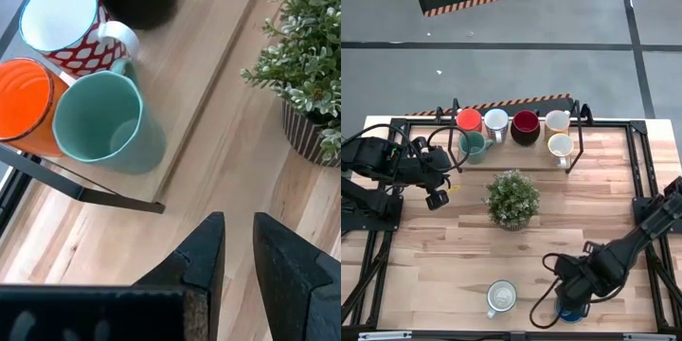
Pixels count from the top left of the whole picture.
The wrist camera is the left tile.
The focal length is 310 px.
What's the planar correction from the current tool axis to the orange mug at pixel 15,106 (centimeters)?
In the wrist camera view, aligning the jaws with the orange mug at pixel 15,106 takes a move of 21.3 centimeters left and 1.4 centimeters up.
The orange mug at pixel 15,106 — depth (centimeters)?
The z-distance from the camera to the orange mug at pixel 15,106 is 30.9 centimeters.
